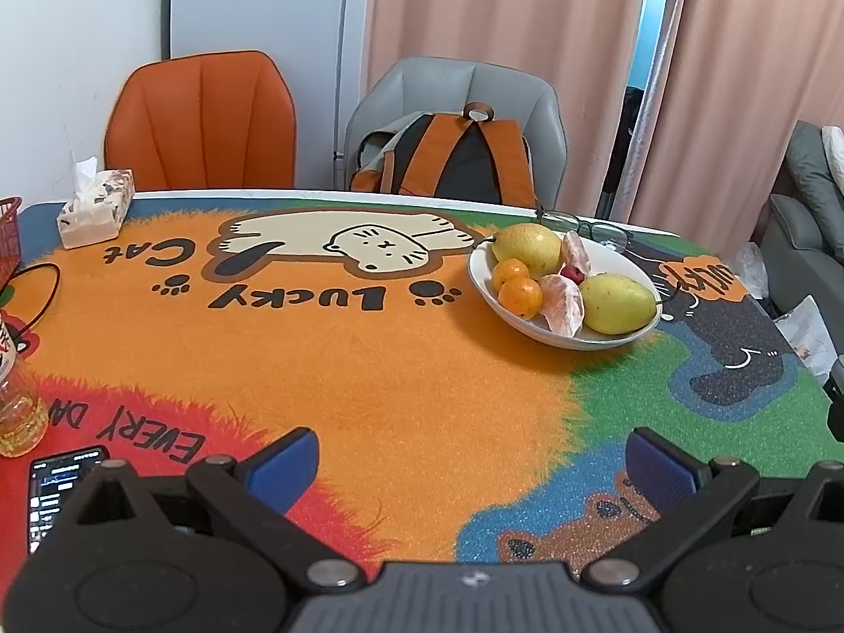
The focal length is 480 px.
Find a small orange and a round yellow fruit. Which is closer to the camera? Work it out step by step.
Small orange: at (519, 296), depth ≈ 44.6 cm
Round yellow fruit: at (530, 243), depth ≈ 49.5 cm
Comparison: 44.6 < 49.5
Closer to the camera: small orange
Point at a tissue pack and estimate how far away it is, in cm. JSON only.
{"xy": [92, 217], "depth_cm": 46.1}
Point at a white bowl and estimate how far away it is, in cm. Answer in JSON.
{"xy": [606, 258], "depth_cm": 54.8}
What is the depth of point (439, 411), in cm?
37.2
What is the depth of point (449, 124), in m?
0.923
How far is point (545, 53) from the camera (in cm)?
150.3
